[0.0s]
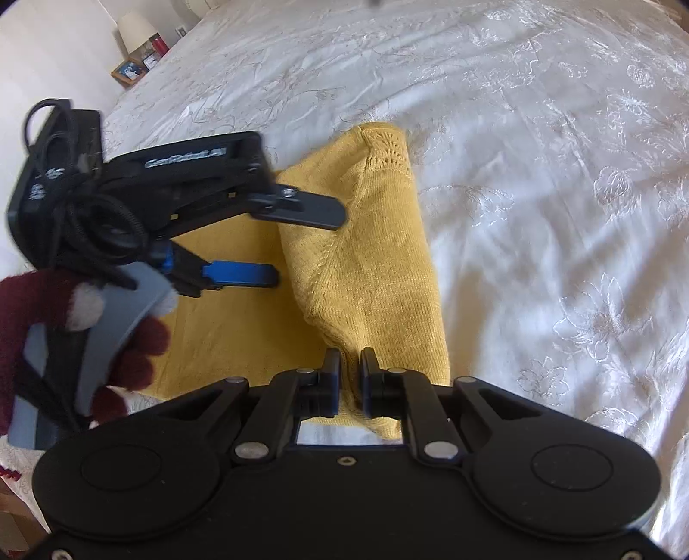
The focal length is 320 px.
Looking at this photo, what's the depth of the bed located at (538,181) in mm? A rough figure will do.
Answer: 228 millimeters
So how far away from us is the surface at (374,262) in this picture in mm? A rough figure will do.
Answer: 176 millimeters
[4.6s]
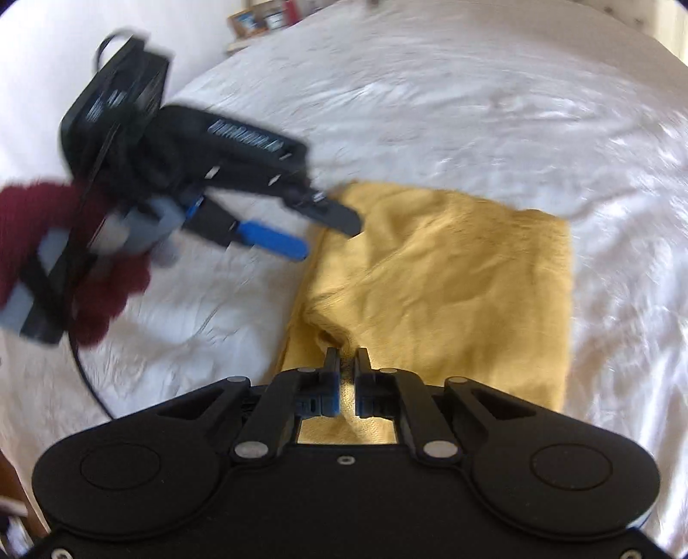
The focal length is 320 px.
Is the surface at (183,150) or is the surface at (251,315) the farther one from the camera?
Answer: the surface at (251,315)
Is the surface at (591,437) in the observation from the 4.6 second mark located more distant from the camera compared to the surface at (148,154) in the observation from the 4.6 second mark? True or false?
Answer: false
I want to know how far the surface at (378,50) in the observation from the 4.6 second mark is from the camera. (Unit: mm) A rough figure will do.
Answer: 572 millimeters
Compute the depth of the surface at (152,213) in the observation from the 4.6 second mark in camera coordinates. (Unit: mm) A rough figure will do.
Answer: 145 millimeters
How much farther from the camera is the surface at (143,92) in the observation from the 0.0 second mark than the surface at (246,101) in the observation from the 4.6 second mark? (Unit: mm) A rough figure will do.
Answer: 157 millimeters
